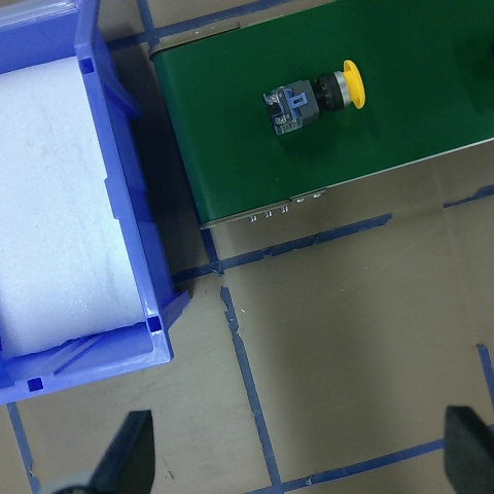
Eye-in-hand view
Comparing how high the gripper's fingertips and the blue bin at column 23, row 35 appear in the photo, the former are lower.
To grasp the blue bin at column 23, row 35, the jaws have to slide left.
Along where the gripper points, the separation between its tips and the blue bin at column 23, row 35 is 10.6 inches.
